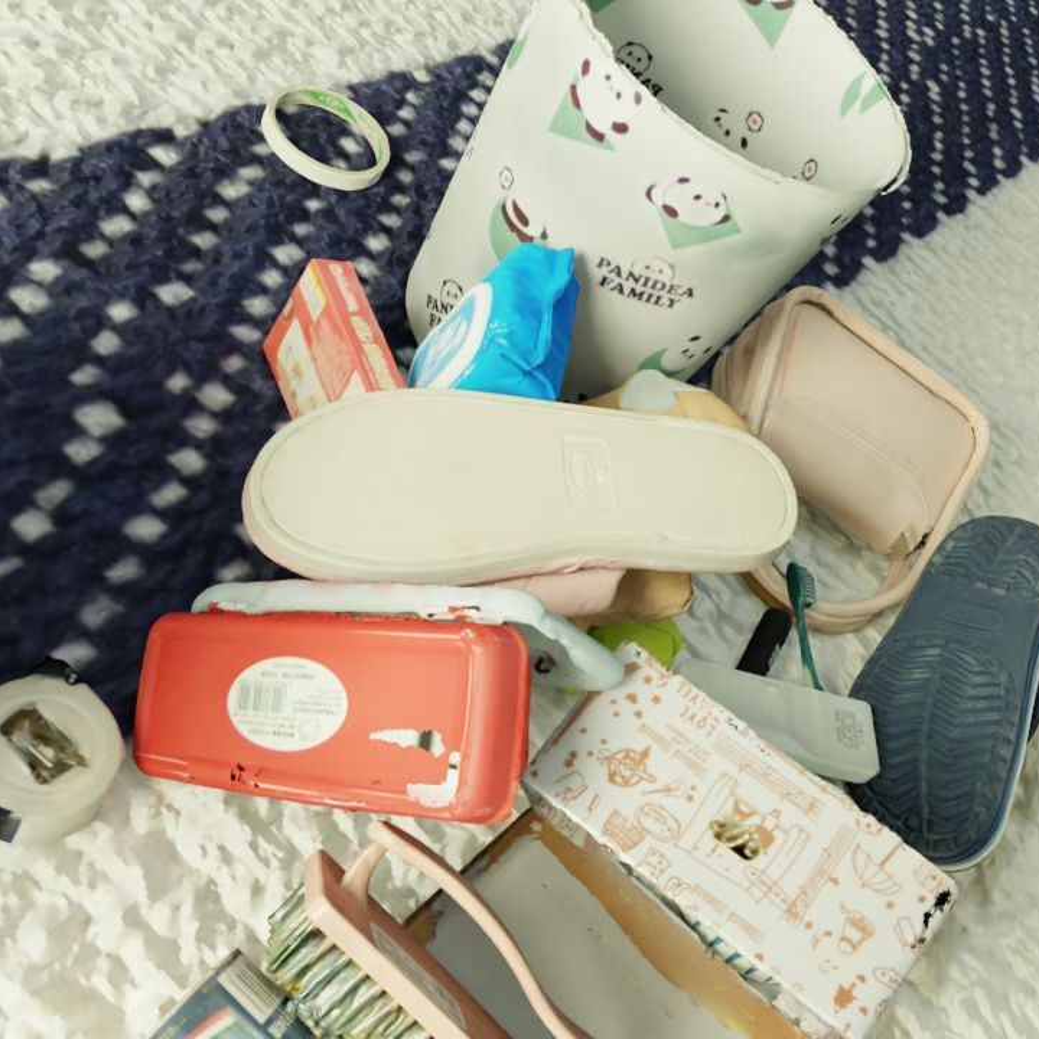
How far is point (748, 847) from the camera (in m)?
0.66
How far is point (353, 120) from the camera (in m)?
0.88
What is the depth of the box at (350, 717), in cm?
55.9
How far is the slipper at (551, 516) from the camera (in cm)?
64.1
